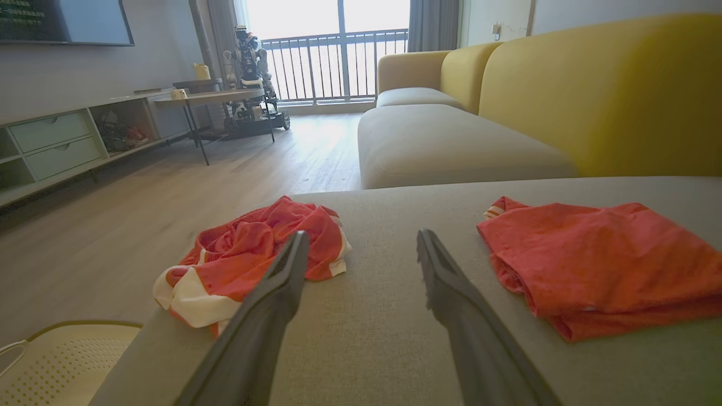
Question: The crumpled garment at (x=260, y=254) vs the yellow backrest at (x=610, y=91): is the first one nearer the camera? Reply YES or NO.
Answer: YES

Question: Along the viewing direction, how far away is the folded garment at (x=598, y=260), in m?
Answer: 0.249 m

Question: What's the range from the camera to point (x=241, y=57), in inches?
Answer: 102.8 in

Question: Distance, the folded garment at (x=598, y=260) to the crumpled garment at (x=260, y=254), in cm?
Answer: 34.3 cm

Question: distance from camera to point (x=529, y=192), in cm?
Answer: 45.6 cm

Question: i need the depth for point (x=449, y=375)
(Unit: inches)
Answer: 8.3 in

